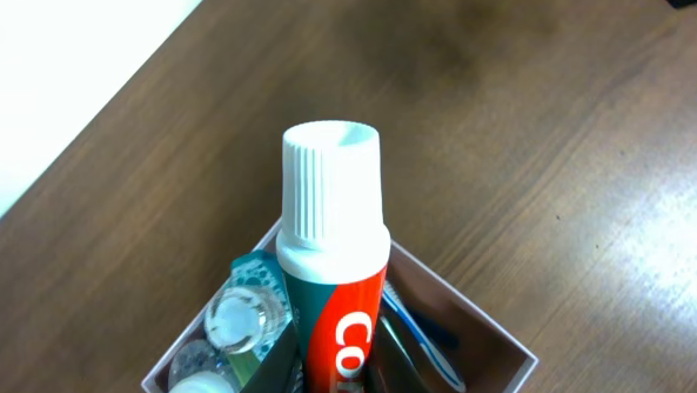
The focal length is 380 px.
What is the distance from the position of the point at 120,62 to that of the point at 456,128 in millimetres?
368

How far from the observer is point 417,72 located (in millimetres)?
391

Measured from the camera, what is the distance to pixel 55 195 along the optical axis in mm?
409

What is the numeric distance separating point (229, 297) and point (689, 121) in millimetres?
419

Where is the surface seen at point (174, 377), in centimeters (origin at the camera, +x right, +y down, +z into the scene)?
(-11.9, 12.3, 25.4)

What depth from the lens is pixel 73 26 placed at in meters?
0.35

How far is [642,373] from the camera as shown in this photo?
311 mm

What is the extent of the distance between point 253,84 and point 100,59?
6.33 inches

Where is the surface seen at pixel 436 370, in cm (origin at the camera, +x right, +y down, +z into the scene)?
(7.4, 14.6, 32.0)

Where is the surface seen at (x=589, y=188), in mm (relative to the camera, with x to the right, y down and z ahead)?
(217, -7, 347)

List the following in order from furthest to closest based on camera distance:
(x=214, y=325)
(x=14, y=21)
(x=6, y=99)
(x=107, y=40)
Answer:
(x=107, y=40) > (x=6, y=99) > (x=14, y=21) > (x=214, y=325)

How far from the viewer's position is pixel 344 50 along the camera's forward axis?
40.7 cm

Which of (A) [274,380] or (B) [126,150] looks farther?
(B) [126,150]

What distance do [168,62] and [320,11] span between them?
7.15 inches

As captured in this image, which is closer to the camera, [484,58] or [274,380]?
[274,380]

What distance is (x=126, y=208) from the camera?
39.5cm

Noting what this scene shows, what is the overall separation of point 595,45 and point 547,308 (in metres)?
0.26

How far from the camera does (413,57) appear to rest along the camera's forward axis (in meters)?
0.40

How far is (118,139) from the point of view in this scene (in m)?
0.41

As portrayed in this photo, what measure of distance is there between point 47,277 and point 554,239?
1.652 feet

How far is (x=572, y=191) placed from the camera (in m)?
0.35

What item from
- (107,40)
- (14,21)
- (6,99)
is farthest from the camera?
(107,40)
